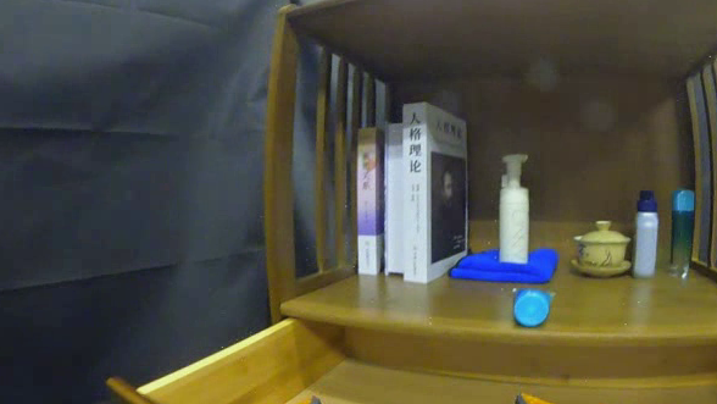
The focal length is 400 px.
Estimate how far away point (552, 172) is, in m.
0.64
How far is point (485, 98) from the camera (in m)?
0.66
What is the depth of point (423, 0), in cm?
35.8
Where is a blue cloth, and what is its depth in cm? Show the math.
Position in the image: (482, 266)
Endpoints: (456, 265), (556, 265)
Size in the image = 556 - 456 = 100 px
Physical size ≈ 14.0 cm
Depth = focal length · physical size / size in the image = 400 · 14.0 / 100 = 56.0 cm
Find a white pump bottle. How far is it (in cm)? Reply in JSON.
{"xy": [515, 197], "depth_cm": 56.1}
